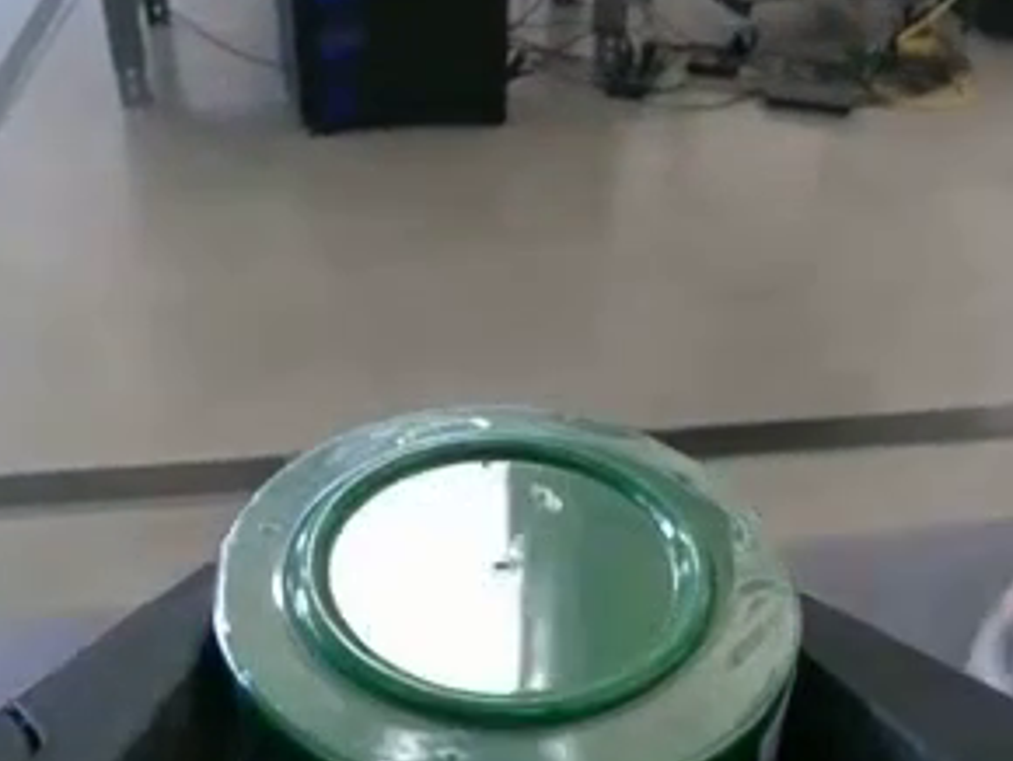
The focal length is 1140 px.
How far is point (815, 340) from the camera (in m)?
1.819
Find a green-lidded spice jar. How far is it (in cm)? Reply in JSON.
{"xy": [504, 612], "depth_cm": 8.7}
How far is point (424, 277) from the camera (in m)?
2.032
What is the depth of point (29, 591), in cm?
147.0
